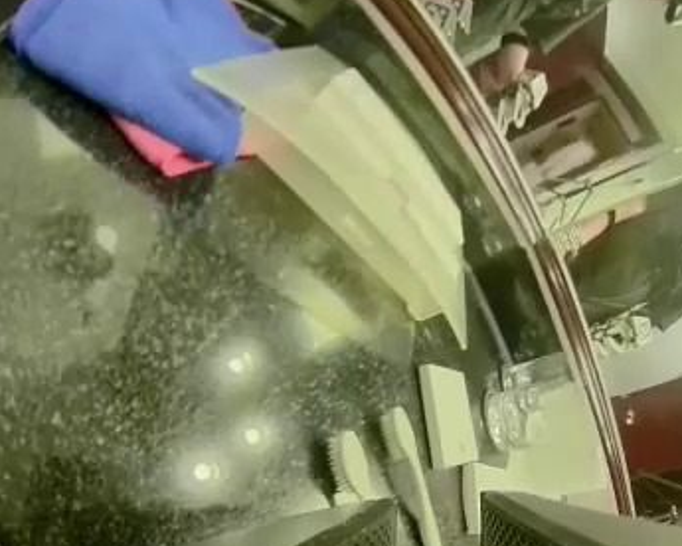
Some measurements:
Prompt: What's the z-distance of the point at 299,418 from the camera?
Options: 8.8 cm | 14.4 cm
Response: 14.4 cm

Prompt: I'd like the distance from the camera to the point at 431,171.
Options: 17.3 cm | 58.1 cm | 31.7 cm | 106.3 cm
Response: 31.7 cm

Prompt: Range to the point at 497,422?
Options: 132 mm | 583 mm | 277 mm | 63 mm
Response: 277 mm

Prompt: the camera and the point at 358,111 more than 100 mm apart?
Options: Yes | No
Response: Yes

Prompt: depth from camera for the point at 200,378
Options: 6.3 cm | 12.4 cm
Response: 12.4 cm

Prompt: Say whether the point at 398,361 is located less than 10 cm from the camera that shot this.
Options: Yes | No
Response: No

